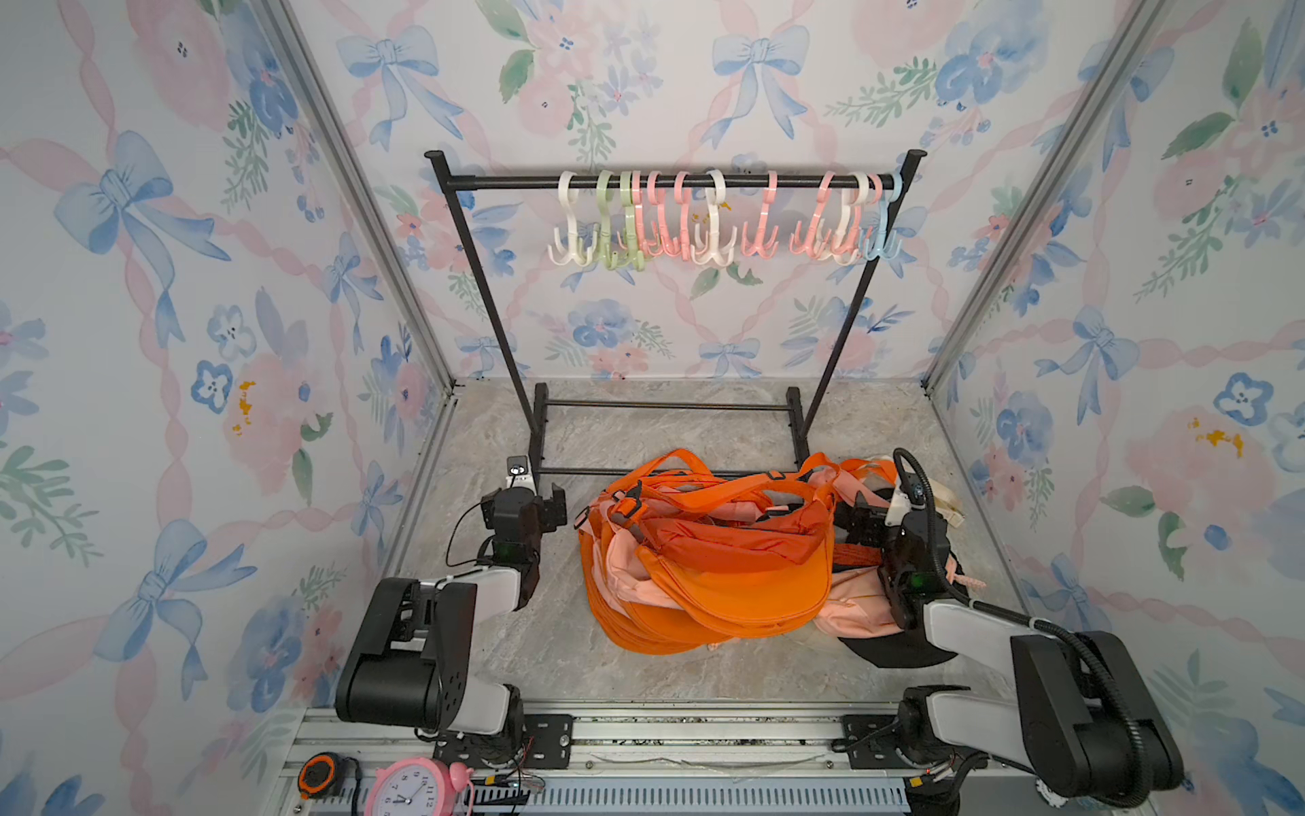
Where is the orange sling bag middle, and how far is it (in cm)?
(629, 632), 83.2 cm
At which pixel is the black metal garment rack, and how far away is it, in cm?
(571, 431), 113.9 cm
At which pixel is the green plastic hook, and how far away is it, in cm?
(605, 182), 66.5 cm
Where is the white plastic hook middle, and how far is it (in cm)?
(715, 185), 66.5 cm
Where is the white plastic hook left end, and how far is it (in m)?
(578, 250), 0.735 m
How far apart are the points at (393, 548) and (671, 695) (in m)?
0.61
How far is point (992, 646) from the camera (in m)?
0.54
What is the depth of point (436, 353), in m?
1.19
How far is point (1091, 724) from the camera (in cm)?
43.3
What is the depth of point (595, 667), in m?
0.83
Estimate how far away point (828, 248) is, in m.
0.75
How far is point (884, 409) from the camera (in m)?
1.18
